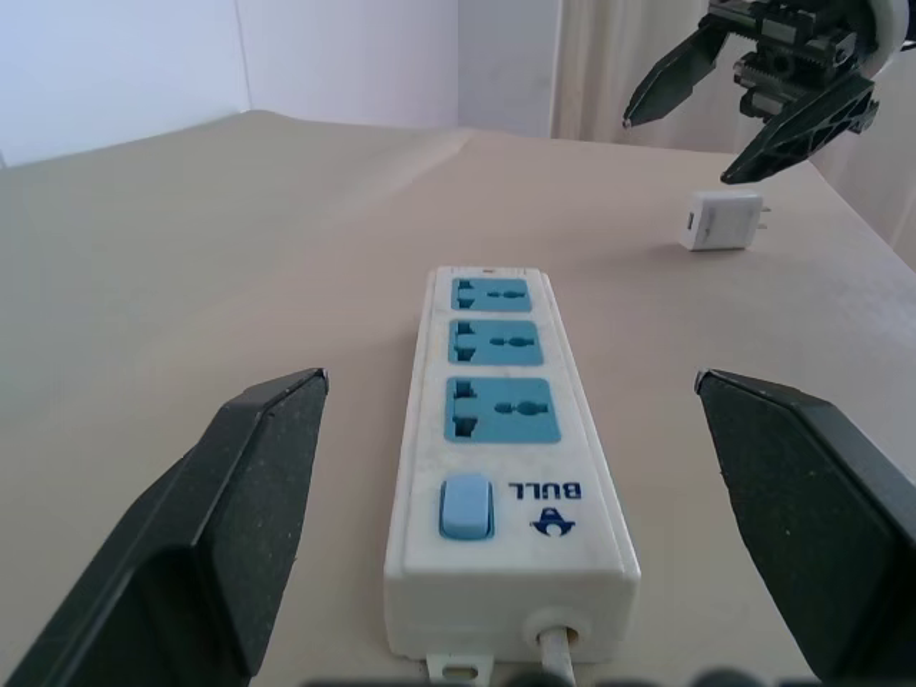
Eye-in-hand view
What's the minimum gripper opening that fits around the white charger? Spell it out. Five centimetres.
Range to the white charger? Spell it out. Thirty-seven centimetres.
